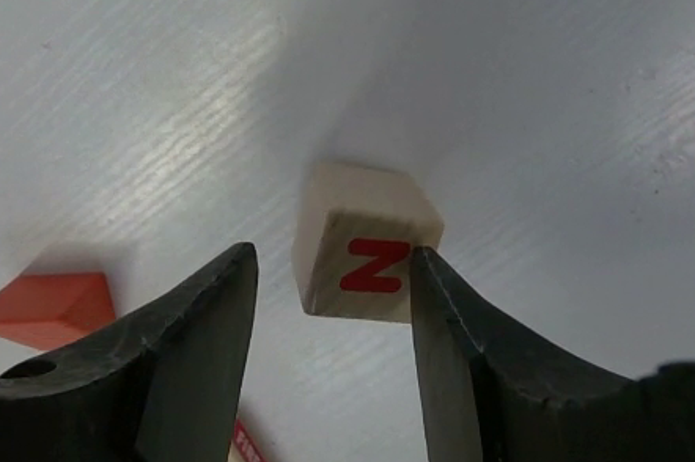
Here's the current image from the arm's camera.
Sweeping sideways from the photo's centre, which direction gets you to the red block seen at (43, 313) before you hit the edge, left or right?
left

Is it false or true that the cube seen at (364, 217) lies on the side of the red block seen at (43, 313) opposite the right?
false

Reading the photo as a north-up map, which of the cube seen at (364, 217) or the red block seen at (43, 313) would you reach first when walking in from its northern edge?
the cube

